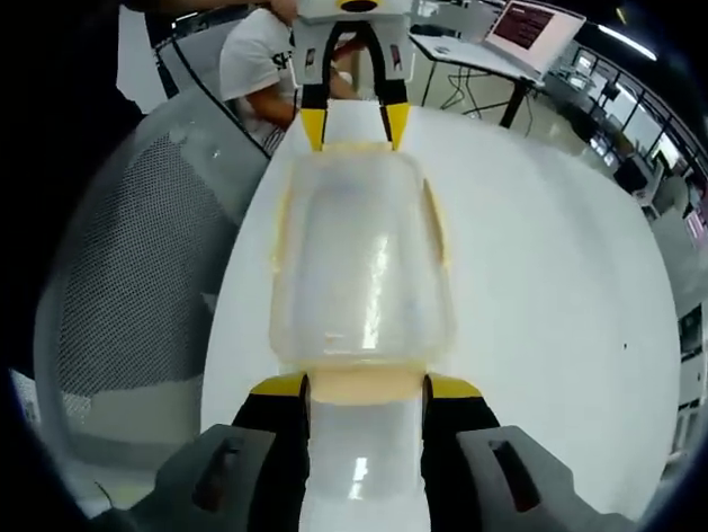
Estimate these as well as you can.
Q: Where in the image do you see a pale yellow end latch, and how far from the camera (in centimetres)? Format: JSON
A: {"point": [363, 386], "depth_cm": 11.3}
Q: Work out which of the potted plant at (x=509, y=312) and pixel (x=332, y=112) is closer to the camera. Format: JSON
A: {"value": null}
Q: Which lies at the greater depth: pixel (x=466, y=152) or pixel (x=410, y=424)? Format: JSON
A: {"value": "pixel (x=466, y=152)"}
